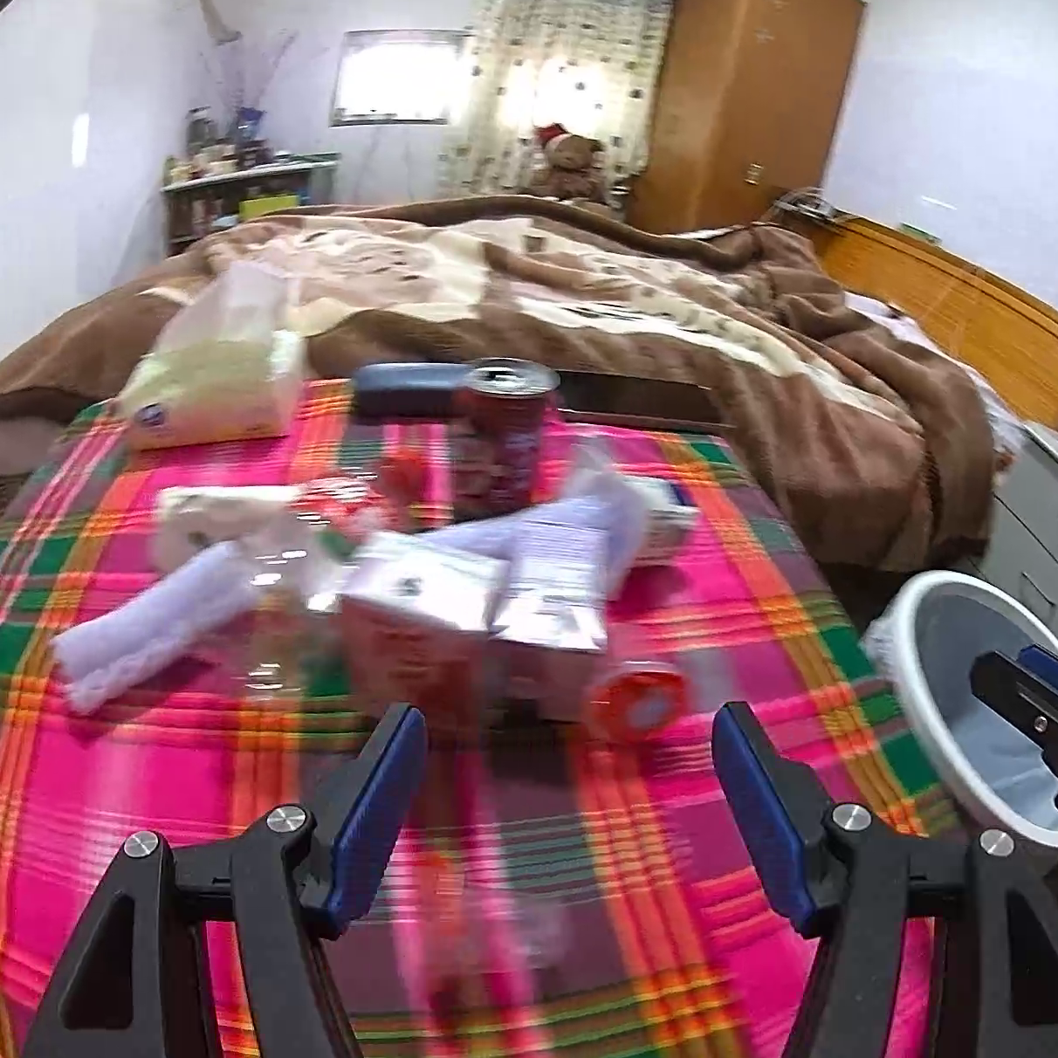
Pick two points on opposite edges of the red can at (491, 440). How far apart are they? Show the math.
Physical size ~ 4.7 cm
Endpoints: (452, 432), (541, 451)
Size in the image = sqrt((541 - 452)**2 + (451 - 432)**2) = 91 px
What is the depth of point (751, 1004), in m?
0.138
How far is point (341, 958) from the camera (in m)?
0.132
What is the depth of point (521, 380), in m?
0.265
